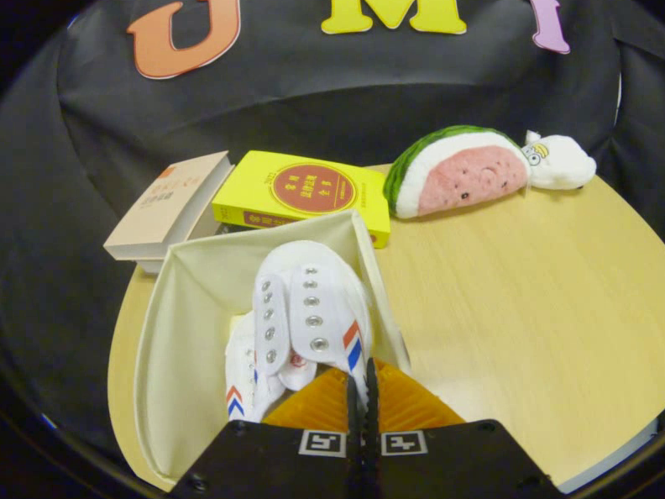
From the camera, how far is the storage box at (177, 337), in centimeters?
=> Looks like 20.8 centimeters.
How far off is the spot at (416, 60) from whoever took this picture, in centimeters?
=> Maybe 44.1 centimeters.
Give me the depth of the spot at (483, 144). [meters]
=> About 0.350 meters.
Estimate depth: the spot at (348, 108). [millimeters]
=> The spot at (348, 108) sits about 534 millimeters away.
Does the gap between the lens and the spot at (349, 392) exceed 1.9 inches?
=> Yes
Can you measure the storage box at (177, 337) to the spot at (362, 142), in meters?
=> Somewhere around 0.593 meters.
